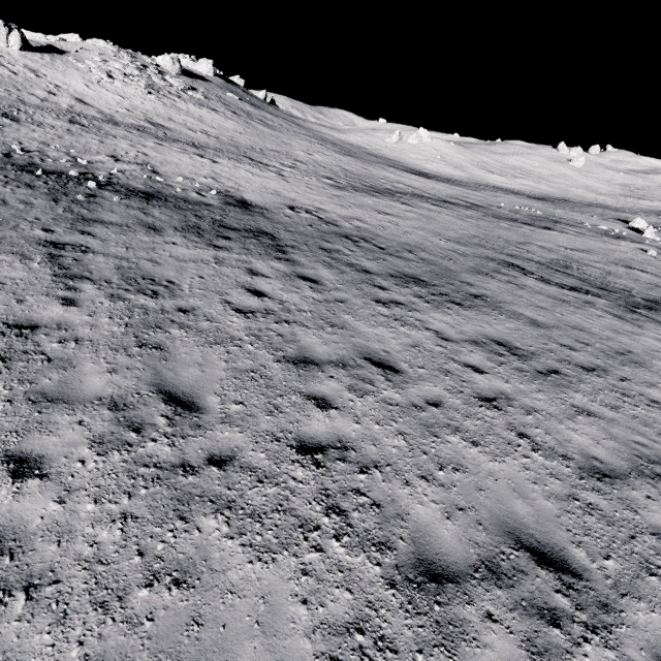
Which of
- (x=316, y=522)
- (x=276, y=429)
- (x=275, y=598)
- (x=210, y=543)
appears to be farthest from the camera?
(x=276, y=429)

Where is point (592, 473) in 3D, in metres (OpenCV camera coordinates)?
(4.63, 2.53, 5.84)

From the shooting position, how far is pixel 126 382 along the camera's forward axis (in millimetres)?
5531

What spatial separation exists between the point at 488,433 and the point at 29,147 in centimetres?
2372

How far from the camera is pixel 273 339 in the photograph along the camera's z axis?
24.1 feet

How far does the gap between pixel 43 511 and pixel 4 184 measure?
13868mm

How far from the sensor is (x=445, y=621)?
11.9 ft

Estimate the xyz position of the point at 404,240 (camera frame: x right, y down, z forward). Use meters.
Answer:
(3.60, -4.40, 16.09)

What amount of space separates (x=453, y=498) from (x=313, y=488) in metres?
2.11

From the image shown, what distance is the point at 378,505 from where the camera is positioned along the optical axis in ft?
15.0

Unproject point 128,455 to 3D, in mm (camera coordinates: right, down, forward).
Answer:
(-2742, 1704, 4488)

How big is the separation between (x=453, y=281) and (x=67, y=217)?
13450mm

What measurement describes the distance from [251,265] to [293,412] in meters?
6.04

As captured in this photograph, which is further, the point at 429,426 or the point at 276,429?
the point at 429,426

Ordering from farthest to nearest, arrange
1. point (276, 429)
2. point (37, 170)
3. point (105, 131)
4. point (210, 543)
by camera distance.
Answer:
point (105, 131) > point (37, 170) > point (276, 429) > point (210, 543)

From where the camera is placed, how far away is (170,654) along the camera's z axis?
119 inches

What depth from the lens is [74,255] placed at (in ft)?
28.6

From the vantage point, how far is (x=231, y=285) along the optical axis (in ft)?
29.6

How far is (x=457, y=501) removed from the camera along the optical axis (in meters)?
4.88

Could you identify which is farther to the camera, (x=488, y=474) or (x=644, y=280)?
(x=644, y=280)

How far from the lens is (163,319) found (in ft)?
23.5

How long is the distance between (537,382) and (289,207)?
14.0 metres

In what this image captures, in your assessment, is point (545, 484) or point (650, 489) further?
point (650, 489)
